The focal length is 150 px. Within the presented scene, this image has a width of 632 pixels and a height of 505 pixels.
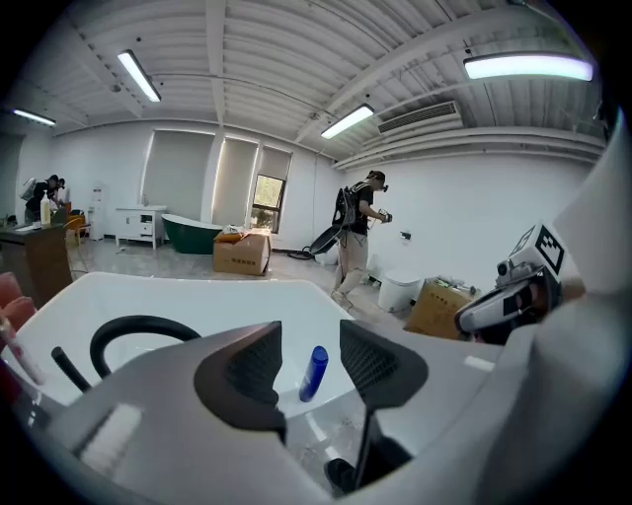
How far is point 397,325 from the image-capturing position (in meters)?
1.616

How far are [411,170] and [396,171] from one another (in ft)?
1.147

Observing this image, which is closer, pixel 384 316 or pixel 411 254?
pixel 384 316

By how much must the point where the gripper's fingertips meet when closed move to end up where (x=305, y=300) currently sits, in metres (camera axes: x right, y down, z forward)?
(-0.054, 0.251, 0.760)

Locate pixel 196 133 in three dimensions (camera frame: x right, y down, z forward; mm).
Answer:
(-2629, -2625, 2290)

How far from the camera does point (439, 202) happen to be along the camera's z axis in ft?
6.416

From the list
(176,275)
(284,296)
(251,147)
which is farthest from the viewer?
(251,147)

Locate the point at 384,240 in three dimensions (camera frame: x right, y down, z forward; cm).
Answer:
(148.4, -20.8, 291.3)

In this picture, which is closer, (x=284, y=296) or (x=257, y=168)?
(x=284, y=296)

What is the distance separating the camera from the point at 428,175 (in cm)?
209.8

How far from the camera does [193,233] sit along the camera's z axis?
2.317 meters

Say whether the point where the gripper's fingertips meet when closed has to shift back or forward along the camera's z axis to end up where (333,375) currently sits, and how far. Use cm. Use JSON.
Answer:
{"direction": "forward", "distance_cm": 39.3}

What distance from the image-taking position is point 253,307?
0.773 meters

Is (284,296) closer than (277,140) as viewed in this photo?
Yes

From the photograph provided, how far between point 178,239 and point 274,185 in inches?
100.29

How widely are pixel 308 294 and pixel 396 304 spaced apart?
1.628m

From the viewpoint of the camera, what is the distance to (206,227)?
2.477 m

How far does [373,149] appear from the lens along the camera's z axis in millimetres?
2584

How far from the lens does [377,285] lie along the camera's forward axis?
9.283 ft

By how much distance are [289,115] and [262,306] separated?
3.388 metres

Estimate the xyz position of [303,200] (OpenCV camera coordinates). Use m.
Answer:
(-0.263, -1.364, 3.968)

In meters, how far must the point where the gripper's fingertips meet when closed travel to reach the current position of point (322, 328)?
0.699

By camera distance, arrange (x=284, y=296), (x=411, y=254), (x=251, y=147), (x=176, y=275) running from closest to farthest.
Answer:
(x=284, y=296) → (x=176, y=275) → (x=411, y=254) → (x=251, y=147)

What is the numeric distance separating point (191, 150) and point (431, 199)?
194.22 inches

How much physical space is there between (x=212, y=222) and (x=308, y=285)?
3.337m

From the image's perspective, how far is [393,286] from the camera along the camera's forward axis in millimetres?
1834

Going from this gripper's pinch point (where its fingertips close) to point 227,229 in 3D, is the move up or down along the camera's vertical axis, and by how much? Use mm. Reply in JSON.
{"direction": "up", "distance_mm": 368}
